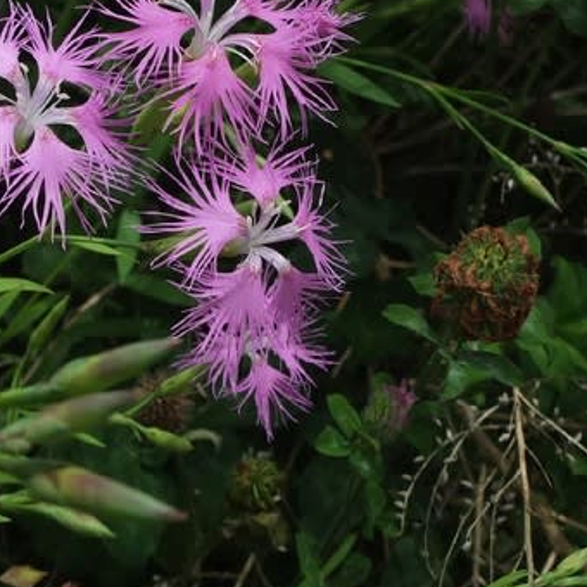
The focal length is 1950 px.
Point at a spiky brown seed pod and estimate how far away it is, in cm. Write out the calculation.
Pixel: (487, 284)
Endpoints: (467, 337), (508, 232)
Span in pixels = √((508 - 467)² + (337 - 232)²) = 113 px
Real span ≈ 2.9 cm
Depth = focal length · real span / span in pixels = 1950 · 2.9 / 113 = 50.0 cm
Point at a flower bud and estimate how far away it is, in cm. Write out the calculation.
Pixel: (99, 494)
Endpoints: (30, 479), (185, 517)
Span in pixels = √((185 - 30)² + (517 - 479)²) = 160 px
Real span ≈ 2.9 cm
Depth = focal length · real span / span in pixels = 1950 · 2.9 / 160 = 35.3 cm
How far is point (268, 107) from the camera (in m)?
0.460
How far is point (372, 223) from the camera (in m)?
0.584
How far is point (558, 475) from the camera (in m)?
0.564
